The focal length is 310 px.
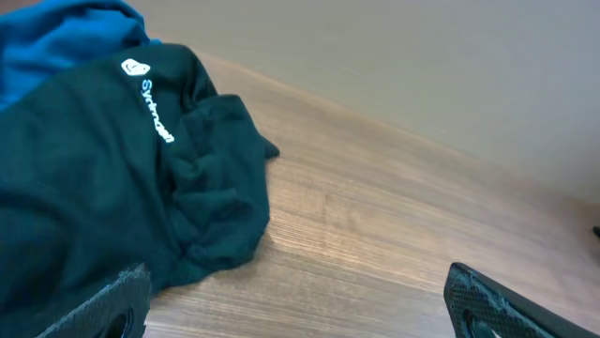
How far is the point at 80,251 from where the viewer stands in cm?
17.9

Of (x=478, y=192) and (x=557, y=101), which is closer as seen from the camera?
(x=478, y=192)

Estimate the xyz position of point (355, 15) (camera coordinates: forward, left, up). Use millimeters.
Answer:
(514, -93, 261)

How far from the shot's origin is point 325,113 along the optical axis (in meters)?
0.555

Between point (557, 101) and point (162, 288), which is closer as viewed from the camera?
point (162, 288)

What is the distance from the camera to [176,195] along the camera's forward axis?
0.792 feet

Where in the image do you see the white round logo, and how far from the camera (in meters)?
[134,68], 0.276 meters

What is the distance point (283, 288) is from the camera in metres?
0.263

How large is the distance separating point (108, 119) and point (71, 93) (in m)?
0.035

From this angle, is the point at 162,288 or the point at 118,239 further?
the point at 162,288

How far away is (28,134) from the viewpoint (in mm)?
206

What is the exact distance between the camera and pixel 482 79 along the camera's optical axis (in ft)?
1.862

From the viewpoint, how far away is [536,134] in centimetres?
63.2

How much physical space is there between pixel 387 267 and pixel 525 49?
482 millimetres

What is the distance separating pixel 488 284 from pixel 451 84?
1.925 feet

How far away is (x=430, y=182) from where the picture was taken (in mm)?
508

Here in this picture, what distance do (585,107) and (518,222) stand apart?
283 millimetres

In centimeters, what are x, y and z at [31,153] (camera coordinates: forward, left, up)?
(19.3, 17.3, 1.0)
